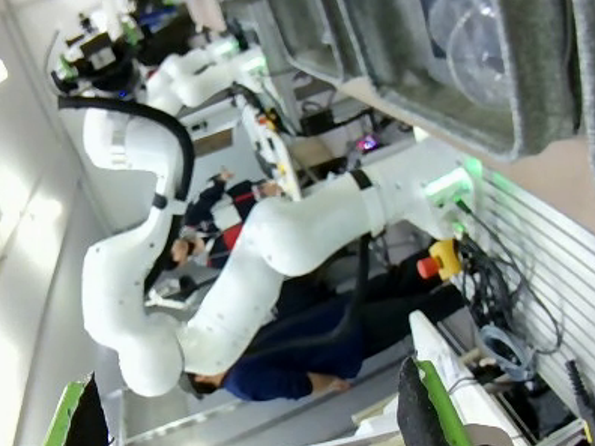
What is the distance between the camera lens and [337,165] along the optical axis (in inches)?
108.52

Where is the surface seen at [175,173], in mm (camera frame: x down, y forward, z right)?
(-81, 864, -196)

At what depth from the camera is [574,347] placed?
2.582 feet

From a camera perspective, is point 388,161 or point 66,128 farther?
point 66,128

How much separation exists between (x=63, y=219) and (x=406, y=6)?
467.6cm

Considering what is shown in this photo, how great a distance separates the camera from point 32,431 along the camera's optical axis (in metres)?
2.660

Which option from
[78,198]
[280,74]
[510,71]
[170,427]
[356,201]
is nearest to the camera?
[510,71]

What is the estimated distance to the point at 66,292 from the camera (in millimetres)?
4038

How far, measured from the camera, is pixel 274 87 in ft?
7.325

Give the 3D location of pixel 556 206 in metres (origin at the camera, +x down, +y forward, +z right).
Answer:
(-0.017, 0.482, 0.247)

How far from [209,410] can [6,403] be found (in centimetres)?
176.9

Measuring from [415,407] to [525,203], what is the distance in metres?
0.748

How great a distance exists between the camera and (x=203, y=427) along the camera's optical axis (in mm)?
3910

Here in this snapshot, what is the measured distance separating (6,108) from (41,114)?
3.205 feet

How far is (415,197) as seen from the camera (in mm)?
949

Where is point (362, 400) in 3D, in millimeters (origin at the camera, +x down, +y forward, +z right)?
(1325, 3969, 512)

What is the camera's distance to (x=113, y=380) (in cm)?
408.2

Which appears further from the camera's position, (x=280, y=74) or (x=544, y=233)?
(x=280, y=74)

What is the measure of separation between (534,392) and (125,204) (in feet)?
17.196

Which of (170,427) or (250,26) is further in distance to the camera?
(170,427)

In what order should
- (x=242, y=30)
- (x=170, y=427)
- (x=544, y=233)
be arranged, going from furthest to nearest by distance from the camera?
(x=170, y=427) → (x=242, y=30) → (x=544, y=233)

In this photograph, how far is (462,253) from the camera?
1.044 m

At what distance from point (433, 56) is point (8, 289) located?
3.241 metres
